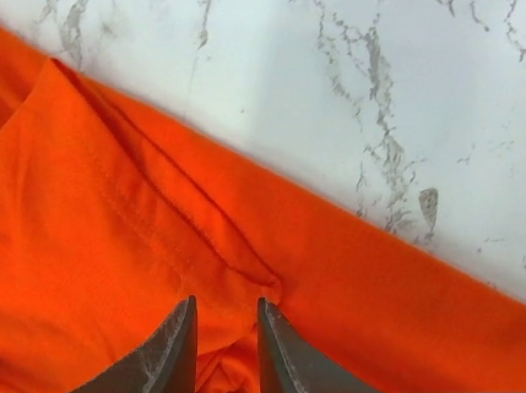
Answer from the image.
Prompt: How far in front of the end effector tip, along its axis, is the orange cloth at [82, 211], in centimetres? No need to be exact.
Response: About 8 centimetres

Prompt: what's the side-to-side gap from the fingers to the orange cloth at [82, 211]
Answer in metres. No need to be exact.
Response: 0.07 metres left

